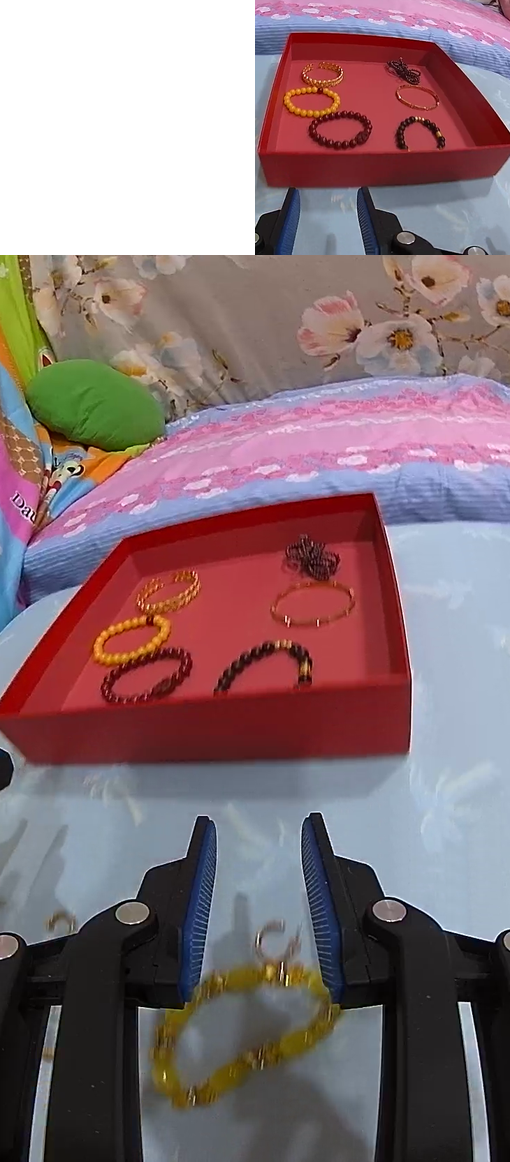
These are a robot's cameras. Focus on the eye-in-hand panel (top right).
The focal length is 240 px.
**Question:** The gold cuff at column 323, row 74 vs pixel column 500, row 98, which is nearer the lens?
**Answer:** the gold cuff at column 323, row 74

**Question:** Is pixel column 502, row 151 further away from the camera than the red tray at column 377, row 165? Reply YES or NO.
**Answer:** YES

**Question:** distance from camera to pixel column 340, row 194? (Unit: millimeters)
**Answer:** 196mm

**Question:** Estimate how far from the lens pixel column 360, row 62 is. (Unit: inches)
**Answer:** 14.7in

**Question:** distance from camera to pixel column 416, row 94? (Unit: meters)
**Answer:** 0.336m

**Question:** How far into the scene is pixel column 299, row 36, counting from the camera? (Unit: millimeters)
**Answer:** 325mm

